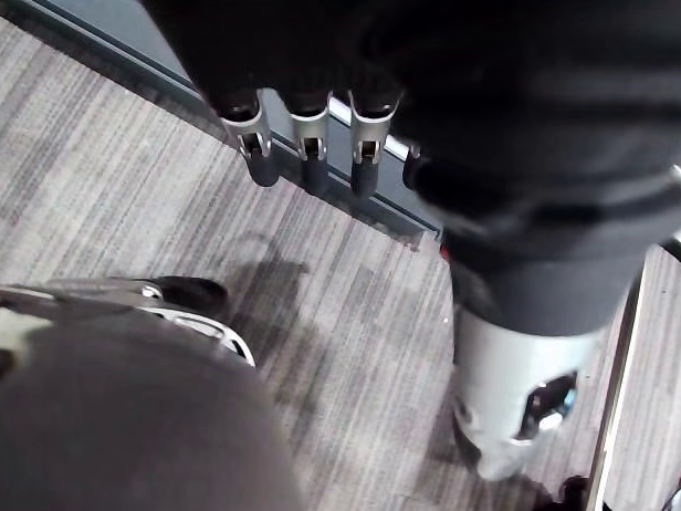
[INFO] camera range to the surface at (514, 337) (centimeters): 8
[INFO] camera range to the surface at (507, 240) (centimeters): 7
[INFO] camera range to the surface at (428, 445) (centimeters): 62
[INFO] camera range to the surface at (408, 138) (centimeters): 7
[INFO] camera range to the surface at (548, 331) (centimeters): 8
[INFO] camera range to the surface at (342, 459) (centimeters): 58
